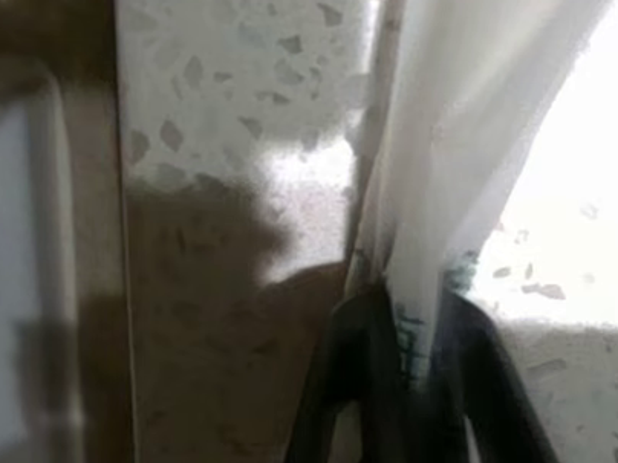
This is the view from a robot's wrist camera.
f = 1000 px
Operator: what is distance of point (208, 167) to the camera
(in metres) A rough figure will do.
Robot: Approx. 0.14 metres
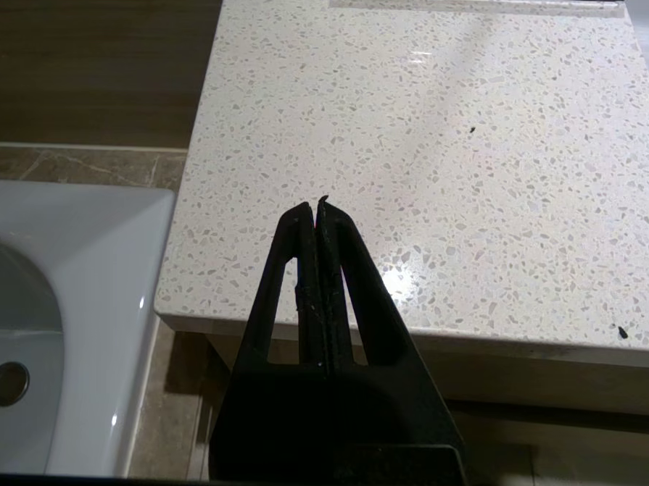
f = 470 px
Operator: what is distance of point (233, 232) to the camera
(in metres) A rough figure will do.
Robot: Approx. 0.29 metres
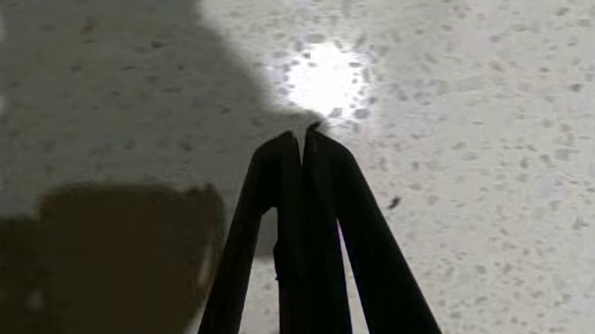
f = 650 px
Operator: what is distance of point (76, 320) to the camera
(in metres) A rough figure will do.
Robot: Approx. 0.24 metres
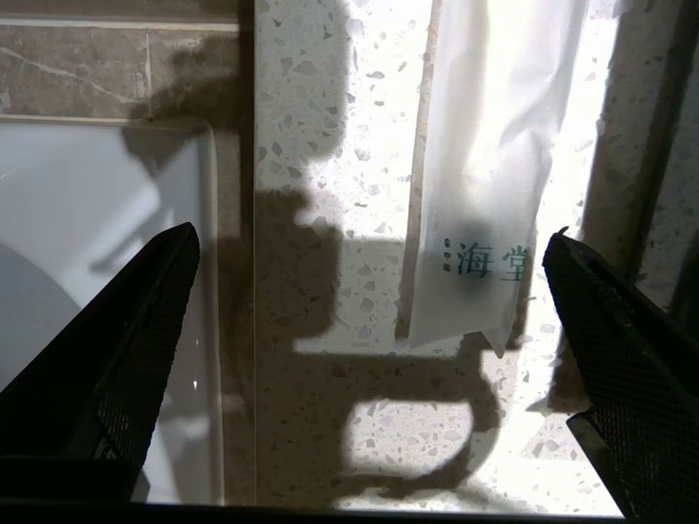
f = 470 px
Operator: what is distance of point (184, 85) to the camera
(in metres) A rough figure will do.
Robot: Approx. 0.37 metres
